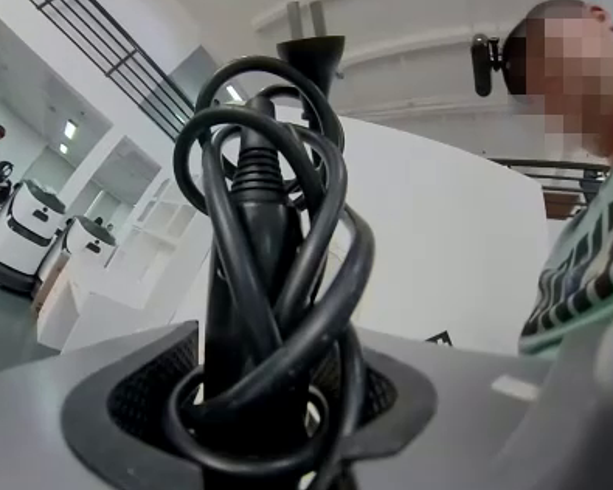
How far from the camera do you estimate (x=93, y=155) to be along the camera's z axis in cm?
205.9

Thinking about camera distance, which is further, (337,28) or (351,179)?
(337,28)

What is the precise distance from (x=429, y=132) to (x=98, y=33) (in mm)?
6760

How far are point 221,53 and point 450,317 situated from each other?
17.425 feet

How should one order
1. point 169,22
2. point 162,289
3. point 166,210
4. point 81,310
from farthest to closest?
point 169,22 > point 166,210 > point 162,289 > point 81,310

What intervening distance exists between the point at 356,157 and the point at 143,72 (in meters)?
3.588

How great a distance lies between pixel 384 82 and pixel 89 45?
551.4 cm

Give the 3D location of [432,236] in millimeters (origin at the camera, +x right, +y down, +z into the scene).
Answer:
(576, -27, 1073)

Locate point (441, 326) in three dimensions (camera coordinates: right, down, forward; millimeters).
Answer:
(530, 320, 898)

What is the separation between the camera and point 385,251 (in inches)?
44.64

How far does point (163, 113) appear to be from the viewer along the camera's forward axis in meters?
2.942

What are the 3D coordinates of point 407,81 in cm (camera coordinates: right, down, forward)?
(229.0, -325.5, 421.0)

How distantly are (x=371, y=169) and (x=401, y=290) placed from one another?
729mm

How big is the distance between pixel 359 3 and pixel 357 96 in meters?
2.045

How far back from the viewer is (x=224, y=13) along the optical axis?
125.41 inches

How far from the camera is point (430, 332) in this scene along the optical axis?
0.905 m

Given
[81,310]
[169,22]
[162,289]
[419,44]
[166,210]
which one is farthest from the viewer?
[419,44]

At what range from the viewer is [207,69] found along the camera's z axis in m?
3.652

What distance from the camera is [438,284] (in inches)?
38.42

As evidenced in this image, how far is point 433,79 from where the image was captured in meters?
3.977

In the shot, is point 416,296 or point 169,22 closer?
point 416,296

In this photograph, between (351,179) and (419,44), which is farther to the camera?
(419,44)

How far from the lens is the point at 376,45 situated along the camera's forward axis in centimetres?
372.1
